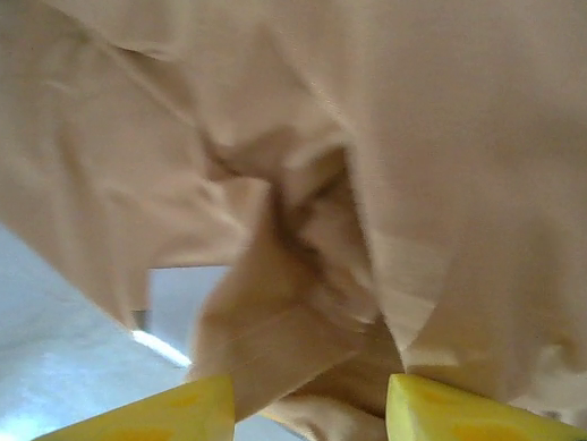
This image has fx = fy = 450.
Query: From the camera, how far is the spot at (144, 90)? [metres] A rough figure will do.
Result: Approx. 0.15 m.
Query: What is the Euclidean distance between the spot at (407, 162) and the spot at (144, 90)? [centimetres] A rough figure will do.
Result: Approx. 10 cm.
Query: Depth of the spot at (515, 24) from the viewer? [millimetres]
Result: Approx. 87 mm.
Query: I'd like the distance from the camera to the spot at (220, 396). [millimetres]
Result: Approx. 82 mm.
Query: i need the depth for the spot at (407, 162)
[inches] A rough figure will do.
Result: Approx. 4 in.
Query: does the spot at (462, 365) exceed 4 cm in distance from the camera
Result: Yes.
